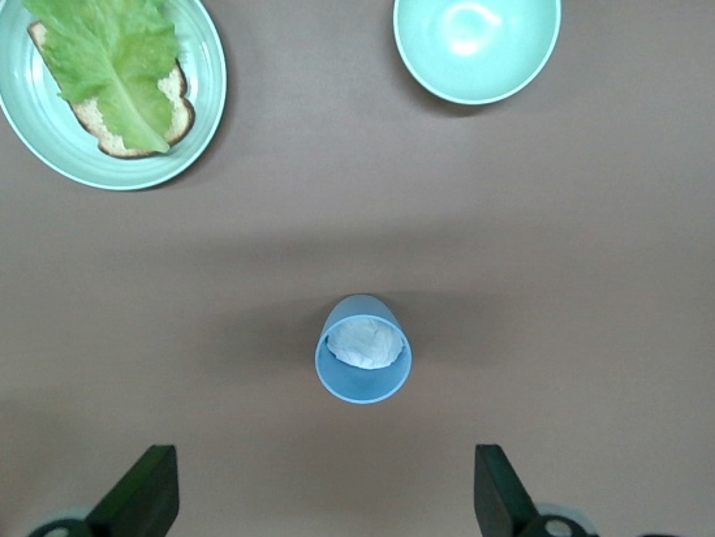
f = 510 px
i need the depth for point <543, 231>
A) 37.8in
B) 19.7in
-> B
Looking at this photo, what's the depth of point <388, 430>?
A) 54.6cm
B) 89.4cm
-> A
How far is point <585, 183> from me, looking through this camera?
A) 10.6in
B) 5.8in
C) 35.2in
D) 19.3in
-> D
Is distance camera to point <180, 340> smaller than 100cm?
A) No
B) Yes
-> B
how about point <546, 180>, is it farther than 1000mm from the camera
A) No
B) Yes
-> A
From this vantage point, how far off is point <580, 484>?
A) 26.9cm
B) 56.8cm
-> B
